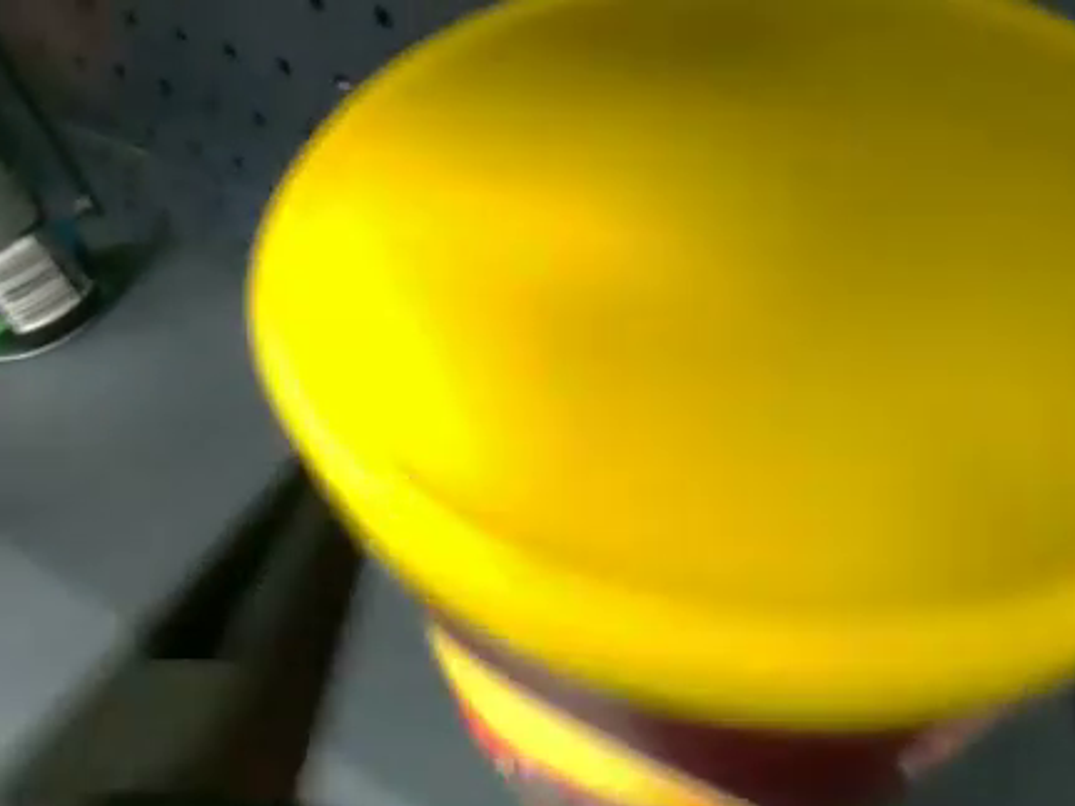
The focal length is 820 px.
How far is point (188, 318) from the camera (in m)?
0.361
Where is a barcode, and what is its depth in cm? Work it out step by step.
Pixel: (21, 278)
Edges: (3, 252), (59, 319)
Size in the image = √((59 - 3)² + (319 - 252)²) = 87 px
True size ≈ 3.3 cm
Depth = focal length × true size / size in the image = 820 × 3.3 / 87 = 31.1 cm
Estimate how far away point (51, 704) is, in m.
0.252
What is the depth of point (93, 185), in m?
0.375
